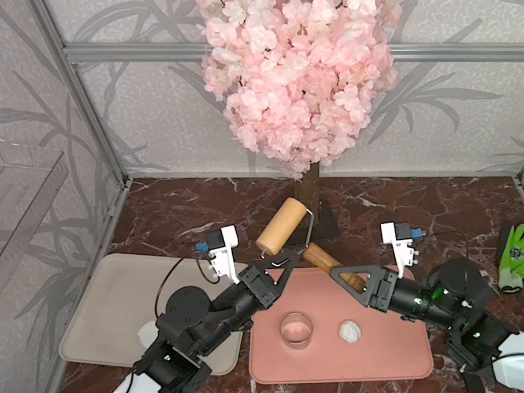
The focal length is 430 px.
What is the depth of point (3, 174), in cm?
80.1
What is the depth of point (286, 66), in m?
0.638
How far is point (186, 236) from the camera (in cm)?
110.1
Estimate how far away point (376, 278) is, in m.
0.636
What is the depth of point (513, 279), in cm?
99.1
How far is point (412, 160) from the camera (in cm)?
124.3
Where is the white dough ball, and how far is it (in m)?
(349, 332), 0.899 m
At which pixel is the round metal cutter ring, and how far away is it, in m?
(296, 327), 0.927 m
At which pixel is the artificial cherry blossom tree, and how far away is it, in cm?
(298, 71), 64.4 cm
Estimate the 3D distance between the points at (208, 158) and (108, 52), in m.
0.378
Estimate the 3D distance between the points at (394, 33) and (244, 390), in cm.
82.9
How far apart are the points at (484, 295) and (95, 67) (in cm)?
96.7
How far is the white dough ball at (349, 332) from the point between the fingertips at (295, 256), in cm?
29.8
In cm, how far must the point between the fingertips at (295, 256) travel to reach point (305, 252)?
1.8
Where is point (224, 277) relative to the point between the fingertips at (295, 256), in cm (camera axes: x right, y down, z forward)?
-10.8, 2.8, -3.7
